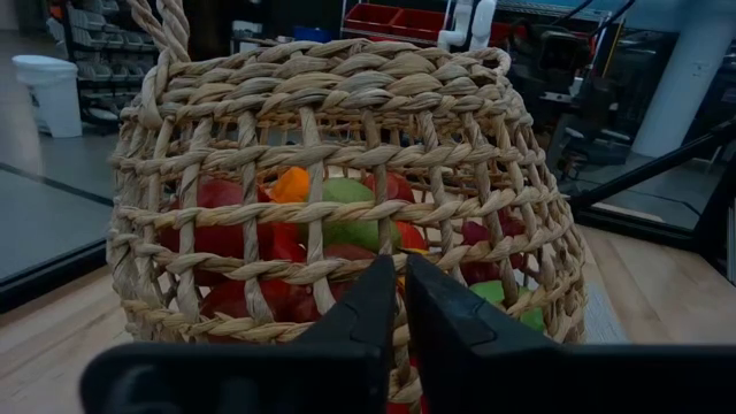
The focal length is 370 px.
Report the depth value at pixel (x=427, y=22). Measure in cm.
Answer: 428 centimetres or so.
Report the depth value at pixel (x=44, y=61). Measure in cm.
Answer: 305 centimetres or so.
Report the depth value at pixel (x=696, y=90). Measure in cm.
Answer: 435 centimetres or so.
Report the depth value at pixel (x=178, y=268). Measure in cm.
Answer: 16 centimetres or so.
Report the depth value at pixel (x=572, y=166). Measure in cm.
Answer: 333 centimetres or so.
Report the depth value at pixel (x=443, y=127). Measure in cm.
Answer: 18 centimetres or so.
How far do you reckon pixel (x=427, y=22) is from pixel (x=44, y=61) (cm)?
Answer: About 369 centimetres, straight-line.
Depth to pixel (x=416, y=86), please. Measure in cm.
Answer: I'd estimate 17 centimetres.
